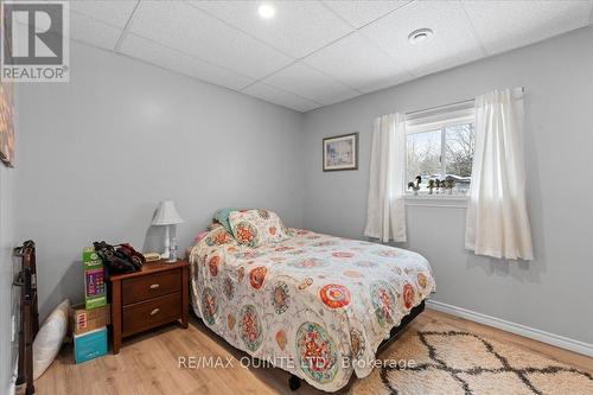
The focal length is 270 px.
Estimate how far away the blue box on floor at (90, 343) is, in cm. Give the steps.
Opposite edges: (73, 350), (108, 340)
Physical size: about 26.2 cm
Size in pixels = sqrt((108 - 73)^2 + (350 - 340)^2) = 36 px
Distance from the camera = focal length * physical size / size in pixels = 270 * 26.2 / 36 = 196.5 cm
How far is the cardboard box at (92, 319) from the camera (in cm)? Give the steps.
Opposite edges: (70, 319), (110, 319)
Physical size: about 29.6 cm
Size in pixels = 110 - 70 = 40 px
Distance from the camera = focal length * physical size / size in pixels = 270 * 29.6 / 40 = 199.8 cm
